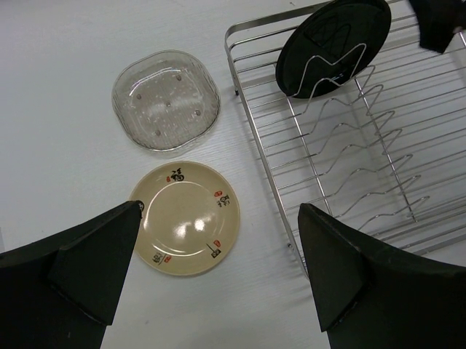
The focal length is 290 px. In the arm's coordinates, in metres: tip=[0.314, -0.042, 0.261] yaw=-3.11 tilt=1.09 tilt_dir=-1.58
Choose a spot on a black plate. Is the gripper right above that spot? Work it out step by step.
Black plate: at (345, 23)
Spot straight below the gripper: (211, 226)
Gap right in the picture ≈ 0.146 m
Gap up in the picture ≈ 0.223 m
Picture right, in the arm's axes = (cos(yaw), sin(yaw)) = (cos(-3.11), sin(-3.11)) = (-1.000, -0.032)
Picture up, in the arm's axes = (-sin(yaw), cos(yaw)) = (0.032, -1.000)
Move = gap right · picture right + gap up · picture up = 0.146 · (-1.000, -0.032) + 0.223 · (0.032, -1.000) = (-0.139, -0.228) m
Target = tip + move = (0.314, -0.042) + (-0.139, -0.228) = (0.175, -0.270) m
Length of the move = √((-0.139)² + (-0.228)²) = 0.267 m
Lined up (within 0.02 m)? 0.267 ≥ 0.02, so no
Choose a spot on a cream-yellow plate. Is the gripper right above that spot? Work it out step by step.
Cream-yellow plate: at (190, 223)
Spot straight below the gripper: (211, 226)
Gap right in the picture ≈ -0.029 m
Gap up in the picture ≈ 0.004 m
Picture right, in the arm's axes = (cos(yaw), sin(yaw)) = (cos(-3.11), sin(-3.11)) = (-1.000, -0.032)
Picture up, in the arm's axes = (-sin(yaw), cos(yaw)) = (0.032, -1.000)
Move = gap right · picture right + gap up · picture up = -0.029 · (-1.000, -0.032) + 0.004 · (0.032, -1.000) = (0.029, -0.003) m
Target = tip + move = (0.314, -0.042) + (0.029, -0.003) = (0.343, -0.045) m
Length of the move = √(0.029² + (-0.003)²) = 0.029 m
Lined up (within 0.02 m)? 0.029 ≥ 0.02, so no
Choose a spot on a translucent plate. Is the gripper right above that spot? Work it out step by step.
Translucent plate: at (165, 96)
Spot straight below the gripper: (211, 226)
Gap right in the picture ≈ -0.071 m
Gap up in the picture ≈ 0.188 m
Picture right, in the arm's axes = (cos(yaw), sin(yaw)) = (cos(-3.11), sin(-3.11)) = (-1.000, -0.032)
Picture up, in the arm's axes = (-sin(yaw), cos(yaw)) = (0.032, -1.000)
Move = gap right · picture right + gap up · picture up = -0.071 · (-1.000, -0.032) + 0.188 · (0.032, -1.000) = (0.077, -0.186) m
Target = tip + move = (0.314, -0.042) + (0.077, -0.186) = (0.391, -0.228) m
Length of the move = √(0.077² + (-0.186)²) = 0.201 m
Lined up (within 0.02 m)? 0.201 ≥ 0.02, so no
